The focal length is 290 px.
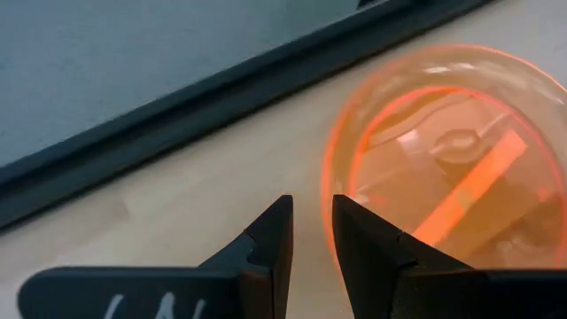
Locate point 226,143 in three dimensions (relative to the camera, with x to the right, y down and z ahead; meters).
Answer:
(-0.028, -0.009, 0.134)

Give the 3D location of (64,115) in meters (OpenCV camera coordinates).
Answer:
(-0.101, -0.021, 0.129)

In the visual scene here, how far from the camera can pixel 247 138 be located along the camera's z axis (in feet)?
0.444

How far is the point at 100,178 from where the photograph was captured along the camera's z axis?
0.115m

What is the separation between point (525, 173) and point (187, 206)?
176 mm

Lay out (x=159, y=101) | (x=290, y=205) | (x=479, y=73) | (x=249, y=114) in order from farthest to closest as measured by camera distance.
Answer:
1. (x=479, y=73)
2. (x=249, y=114)
3. (x=159, y=101)
4. (x=290, y=205)

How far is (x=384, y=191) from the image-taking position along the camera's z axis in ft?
0.463

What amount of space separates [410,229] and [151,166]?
0.125 meters

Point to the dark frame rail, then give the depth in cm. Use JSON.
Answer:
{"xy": [177, 124], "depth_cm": 11.9}

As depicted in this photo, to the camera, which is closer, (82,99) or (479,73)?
(82,99)

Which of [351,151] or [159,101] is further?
[351,151]

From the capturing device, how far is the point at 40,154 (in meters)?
0.107

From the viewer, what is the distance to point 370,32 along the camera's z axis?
0.138 metres

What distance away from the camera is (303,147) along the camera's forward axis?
139mm

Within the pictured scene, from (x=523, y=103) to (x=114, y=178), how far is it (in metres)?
0.215

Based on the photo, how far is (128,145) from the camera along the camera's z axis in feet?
0.374

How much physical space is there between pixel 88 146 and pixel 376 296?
0.374ft

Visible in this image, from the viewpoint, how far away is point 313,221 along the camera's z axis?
134mm
